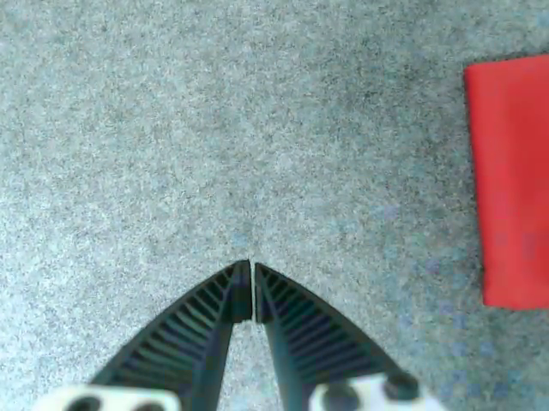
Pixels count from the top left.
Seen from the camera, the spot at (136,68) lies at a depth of 28 centimeters.
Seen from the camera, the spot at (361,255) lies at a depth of 26 centimeters.
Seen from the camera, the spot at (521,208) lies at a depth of 24 centimeters.
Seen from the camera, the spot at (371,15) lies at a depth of 25 centimeters.
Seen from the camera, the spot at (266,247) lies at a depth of 27 centimeters.
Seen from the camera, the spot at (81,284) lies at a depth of 29 centimeters.
